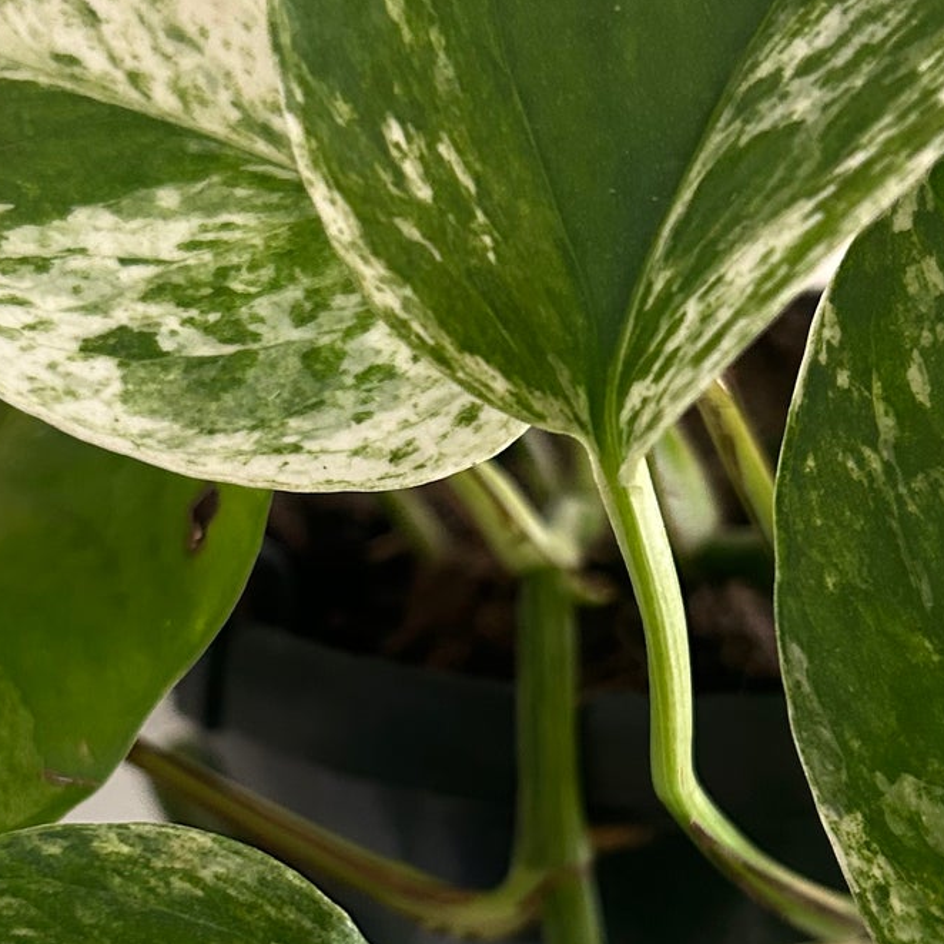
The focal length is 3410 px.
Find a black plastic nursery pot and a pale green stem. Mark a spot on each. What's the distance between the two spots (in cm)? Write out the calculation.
Black plastic nursery pot: pixel (462, 816), depth ≈ 49.2 cm
Pale green stem: pixel (682, 719), depth ≈ 35.5 cm
Gap across the image ≈ 2.6 cm
Depth gap = 49.2 - 35.5 = 13.7 cm
Total distance = √(gap across the image² + depth gap²) = √(2.6² + 13.7²) = 13.9 cm
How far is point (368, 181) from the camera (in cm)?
30.5
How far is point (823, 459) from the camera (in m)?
0.33
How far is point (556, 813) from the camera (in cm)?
46.4
